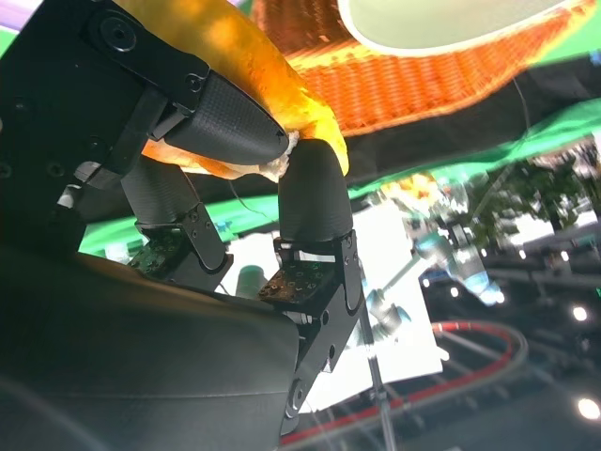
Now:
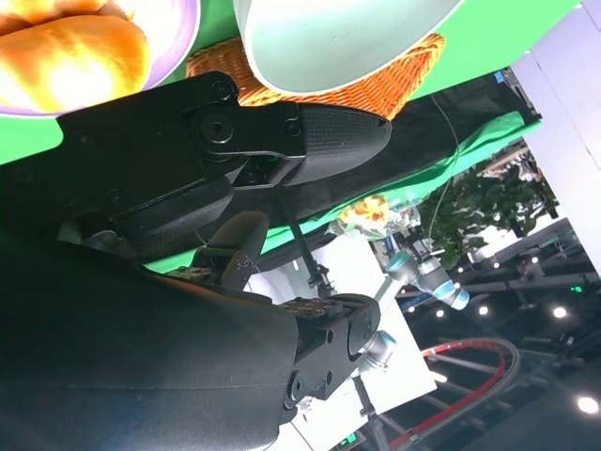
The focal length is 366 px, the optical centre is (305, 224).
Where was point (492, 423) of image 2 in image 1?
[486, 405]
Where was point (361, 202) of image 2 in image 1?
[407, 177]
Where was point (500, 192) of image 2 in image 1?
[546, 180]
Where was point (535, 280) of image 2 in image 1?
[561, 276]
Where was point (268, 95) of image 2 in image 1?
[354, 50]
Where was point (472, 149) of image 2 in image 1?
[543, 136]
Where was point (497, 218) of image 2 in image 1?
[535, 207]
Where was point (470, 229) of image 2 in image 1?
[505, 214]
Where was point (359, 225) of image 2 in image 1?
[399, 199]
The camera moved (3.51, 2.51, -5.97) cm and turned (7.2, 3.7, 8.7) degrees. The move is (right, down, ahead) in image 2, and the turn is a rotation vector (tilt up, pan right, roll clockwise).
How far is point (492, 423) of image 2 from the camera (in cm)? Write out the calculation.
Match in image 1: (486, 405)
Lens distortion: small
Without the rotation = (486, 405) rotated by (-7.2, -3.7, -8.7) degrees = (498, 429)
Disparity in x = 498 - 492 = 6 px, too small to triangulate
Depth: about 372.4 cm
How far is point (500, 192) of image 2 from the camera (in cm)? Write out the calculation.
Match in image 1: (546, 180)
Lens distortion: small
Without the rotation = (546, 180) rotated by (-7.2, -3.7, -8.7) degrees = (505, 195)
Disparity in x = 505 - 500 = 5 px, too small to triangulate
Depth: about 417.6 cm
